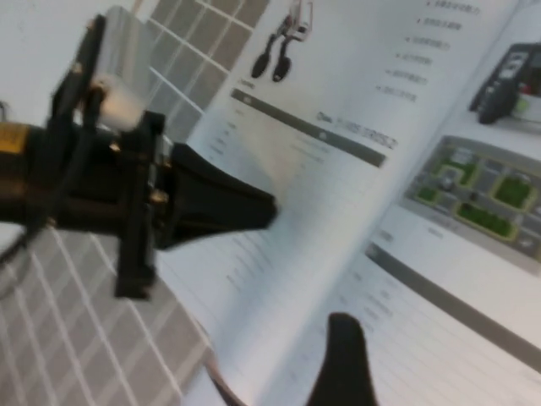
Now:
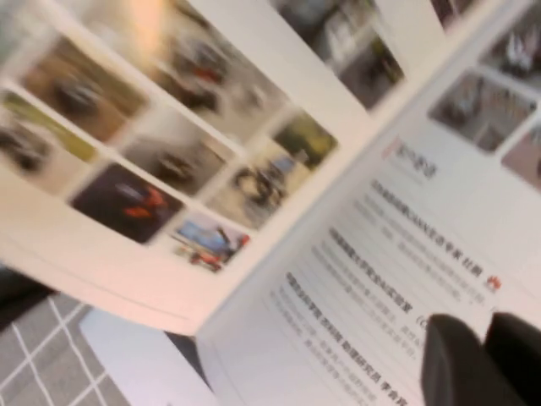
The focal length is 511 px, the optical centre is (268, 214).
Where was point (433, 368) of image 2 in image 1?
on the gripper
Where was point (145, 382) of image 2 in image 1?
out of view
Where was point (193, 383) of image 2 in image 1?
out of view
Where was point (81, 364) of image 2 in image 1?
out of view
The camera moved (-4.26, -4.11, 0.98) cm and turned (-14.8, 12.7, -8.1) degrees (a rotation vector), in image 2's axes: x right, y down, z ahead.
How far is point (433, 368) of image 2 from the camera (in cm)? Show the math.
In image 1: it moves with the camera, so can't triangulate
Estimated depth ≈ 9.7 cm
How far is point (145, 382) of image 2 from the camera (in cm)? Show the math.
In image 1: out of view, so can't triangulate
Estimated depth ≈ 30.0 cm
